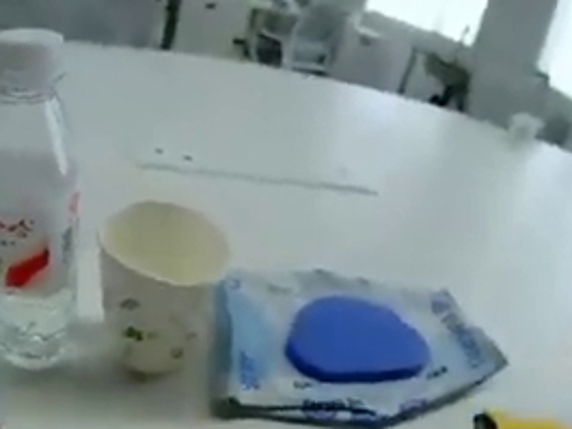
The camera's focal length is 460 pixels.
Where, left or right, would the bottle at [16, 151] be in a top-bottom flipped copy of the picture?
left

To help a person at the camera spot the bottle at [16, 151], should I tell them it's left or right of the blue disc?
left

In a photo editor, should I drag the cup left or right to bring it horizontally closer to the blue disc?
right

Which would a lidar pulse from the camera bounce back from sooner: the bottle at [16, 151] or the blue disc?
the bottle

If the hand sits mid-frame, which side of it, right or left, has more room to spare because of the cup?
right

